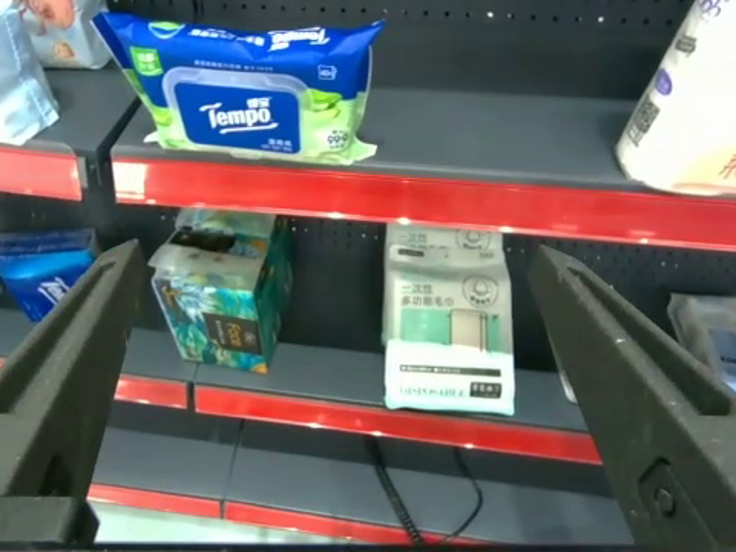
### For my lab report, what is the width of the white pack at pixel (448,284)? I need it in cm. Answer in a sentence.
The true width of the white pack at pixel (448,284) is 16.6 centimetres.

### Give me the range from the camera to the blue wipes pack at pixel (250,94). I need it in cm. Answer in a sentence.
Relative to the camera, the blue wipes pack at pixel (250,94) sits at a depth of 35.3 centimetres.

